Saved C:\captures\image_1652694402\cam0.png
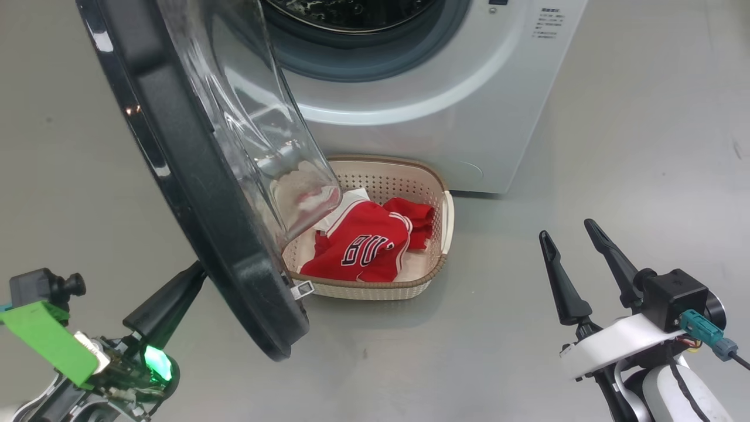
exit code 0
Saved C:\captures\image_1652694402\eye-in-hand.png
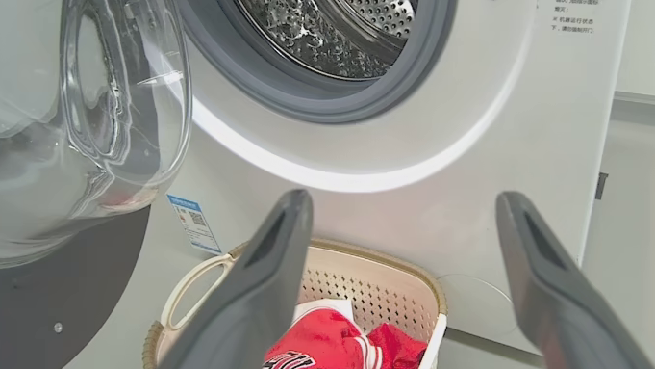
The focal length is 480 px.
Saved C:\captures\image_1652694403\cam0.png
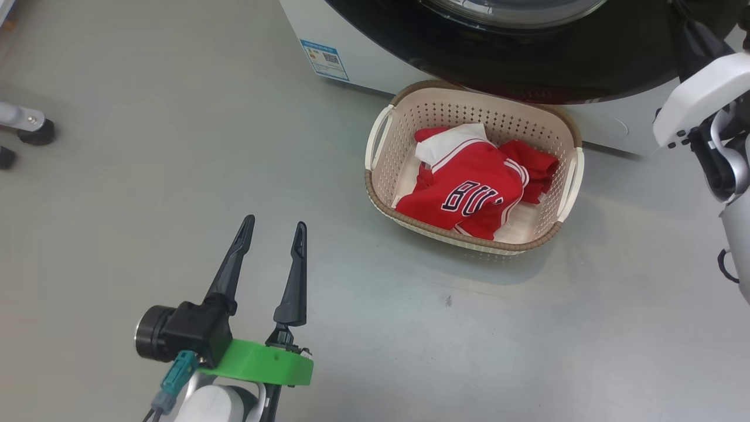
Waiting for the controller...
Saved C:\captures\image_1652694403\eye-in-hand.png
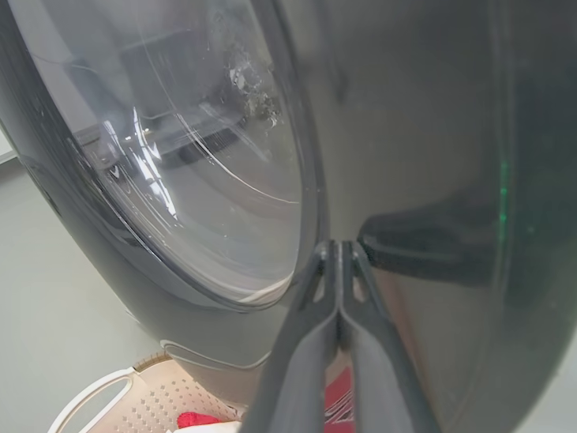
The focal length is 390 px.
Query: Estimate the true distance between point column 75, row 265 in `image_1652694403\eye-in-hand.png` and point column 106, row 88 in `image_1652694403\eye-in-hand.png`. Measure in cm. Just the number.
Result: 53.2
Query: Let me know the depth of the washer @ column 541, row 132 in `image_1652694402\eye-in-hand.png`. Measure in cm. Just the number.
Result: 34.8
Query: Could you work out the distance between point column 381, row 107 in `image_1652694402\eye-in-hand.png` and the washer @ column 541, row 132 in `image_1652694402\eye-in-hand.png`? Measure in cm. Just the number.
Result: 14.6
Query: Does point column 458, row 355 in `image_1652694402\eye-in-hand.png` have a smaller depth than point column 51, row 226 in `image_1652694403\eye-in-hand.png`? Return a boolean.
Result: true
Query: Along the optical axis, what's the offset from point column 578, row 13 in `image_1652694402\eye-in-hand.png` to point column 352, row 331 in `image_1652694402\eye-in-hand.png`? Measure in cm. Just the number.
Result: 20.7
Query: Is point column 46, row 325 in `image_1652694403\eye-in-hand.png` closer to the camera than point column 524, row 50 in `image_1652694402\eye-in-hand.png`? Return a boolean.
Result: false
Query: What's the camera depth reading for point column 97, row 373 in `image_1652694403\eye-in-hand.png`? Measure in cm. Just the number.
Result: 57.2
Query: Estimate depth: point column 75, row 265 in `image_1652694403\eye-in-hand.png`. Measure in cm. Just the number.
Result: 74.3
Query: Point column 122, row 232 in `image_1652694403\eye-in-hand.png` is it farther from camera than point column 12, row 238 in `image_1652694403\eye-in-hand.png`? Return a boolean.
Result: false
